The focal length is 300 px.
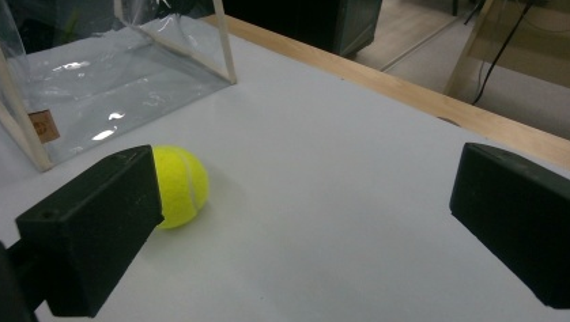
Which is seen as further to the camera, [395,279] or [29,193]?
[29,193]

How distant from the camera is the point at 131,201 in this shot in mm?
74

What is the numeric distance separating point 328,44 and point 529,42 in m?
0.867

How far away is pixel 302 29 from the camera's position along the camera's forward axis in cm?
156.3

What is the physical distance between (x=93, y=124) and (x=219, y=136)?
6.02 inches

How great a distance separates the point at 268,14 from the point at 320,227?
139.6 cm

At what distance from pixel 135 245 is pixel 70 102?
40.2 centimetres

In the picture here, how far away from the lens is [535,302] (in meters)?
0.214

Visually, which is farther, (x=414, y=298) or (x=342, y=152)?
(x=342, y=152)

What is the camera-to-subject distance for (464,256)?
23.9 centimetres

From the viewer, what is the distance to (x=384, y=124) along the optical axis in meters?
0.360

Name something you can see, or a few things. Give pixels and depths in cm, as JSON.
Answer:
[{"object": "ball", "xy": [181, 185], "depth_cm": 21.5}]

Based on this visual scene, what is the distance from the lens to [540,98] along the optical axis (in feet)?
5.382

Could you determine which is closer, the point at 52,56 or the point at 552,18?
the point at 52,56

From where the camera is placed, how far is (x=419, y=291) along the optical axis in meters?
0.218

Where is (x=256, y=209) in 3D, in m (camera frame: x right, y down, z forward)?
(-0.026, 0.044, 0.266)

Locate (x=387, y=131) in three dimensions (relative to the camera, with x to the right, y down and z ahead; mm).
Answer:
(121, -36, 352)

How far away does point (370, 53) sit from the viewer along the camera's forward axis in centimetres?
205.7
